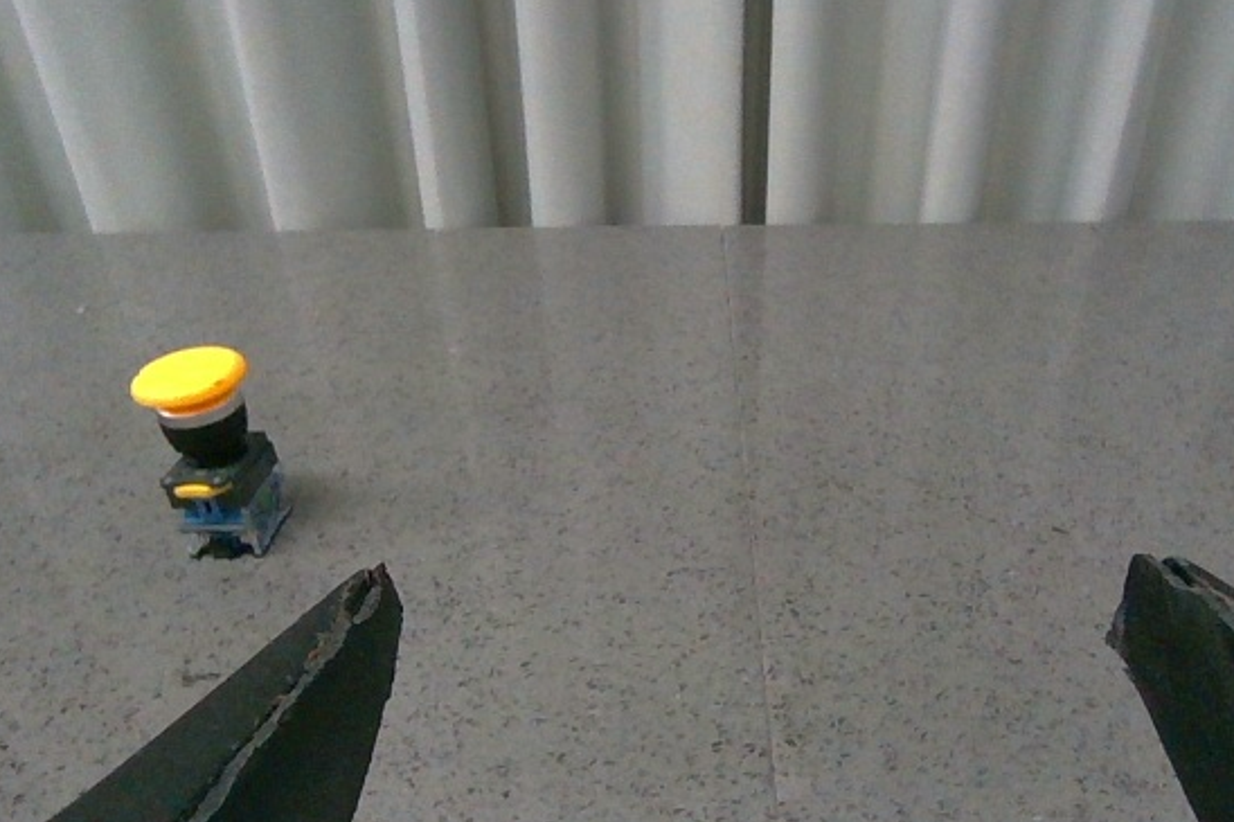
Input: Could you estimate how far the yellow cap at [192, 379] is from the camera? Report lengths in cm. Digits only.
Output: 31.5
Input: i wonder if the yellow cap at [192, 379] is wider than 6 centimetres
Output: no
